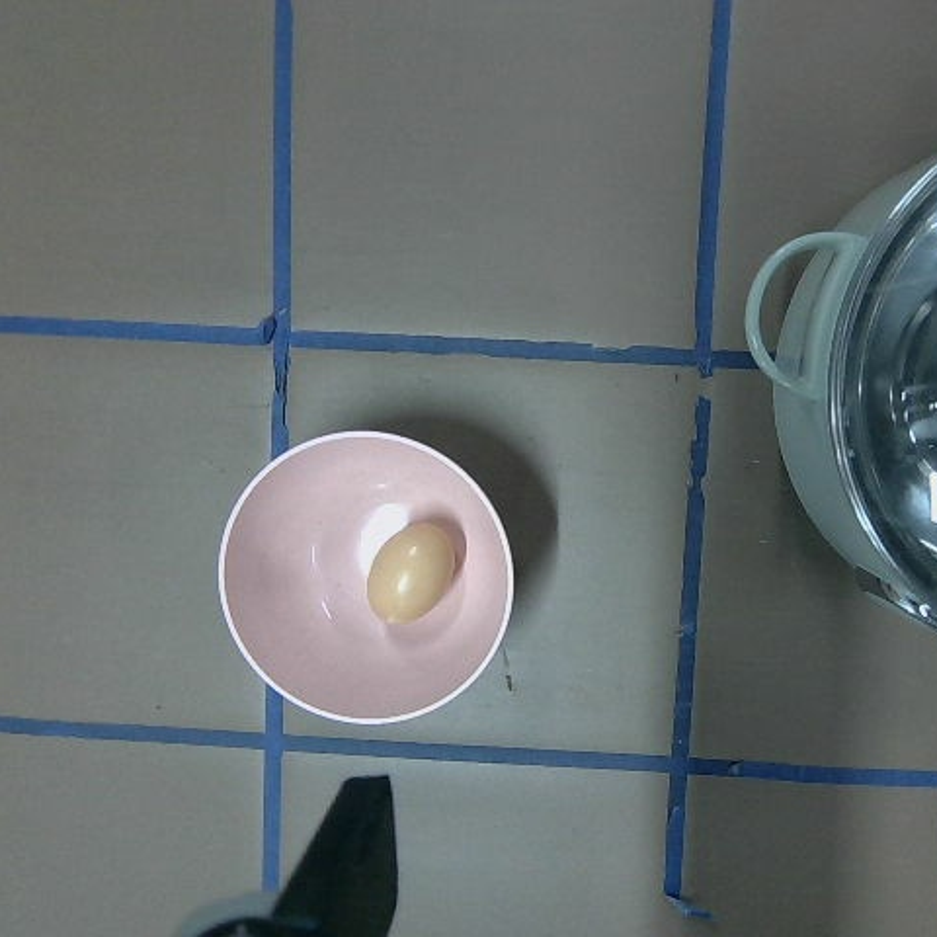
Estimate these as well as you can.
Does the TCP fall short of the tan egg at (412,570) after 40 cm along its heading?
Nope.
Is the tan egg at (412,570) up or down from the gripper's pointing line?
Move the gripper down.
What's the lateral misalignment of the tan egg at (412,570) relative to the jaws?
Best guess: 112 mm left.
